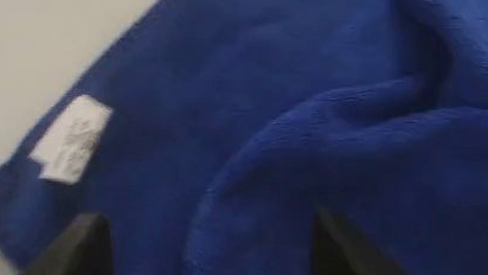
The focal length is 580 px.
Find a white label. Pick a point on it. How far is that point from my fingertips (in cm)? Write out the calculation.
Where the fingertips would meet: at (211, 254), depth: about 12.0 cm
White label: at (71, 141), depth: about 20.2 cm
Forward = object depth - fingertip depth = 20.2 - 12.0 = 8.2 cm
Right of the fingertips: about -4.7 cm
Down from the fingertips: about -1.7 cm
Total distance = sqrt(forward^2 + right^2 + down^2) = sqrt(8.2^2 + (-4.7)^2 + (-1.7)^2) = 9.6 cm
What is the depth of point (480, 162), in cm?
22.7
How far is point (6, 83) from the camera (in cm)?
20.9
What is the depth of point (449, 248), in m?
0.223
